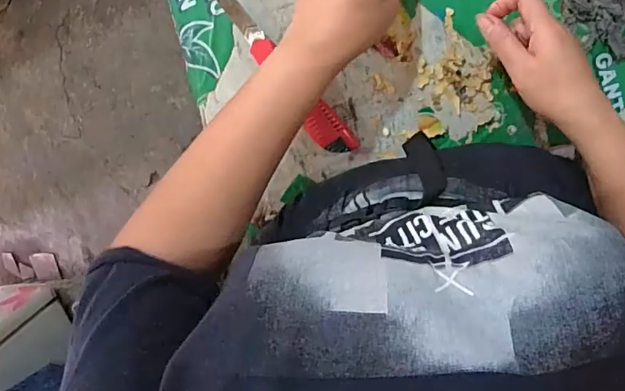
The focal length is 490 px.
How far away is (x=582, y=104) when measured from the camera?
1.117ft

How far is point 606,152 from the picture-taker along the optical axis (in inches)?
13.31

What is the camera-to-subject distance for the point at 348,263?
0.850 ft

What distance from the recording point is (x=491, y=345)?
0.715 feet

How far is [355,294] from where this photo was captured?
0.24 m

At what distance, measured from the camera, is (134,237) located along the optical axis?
14.80 inches

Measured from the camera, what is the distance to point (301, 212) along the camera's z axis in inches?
17.22

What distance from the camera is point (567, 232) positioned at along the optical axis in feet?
0.80
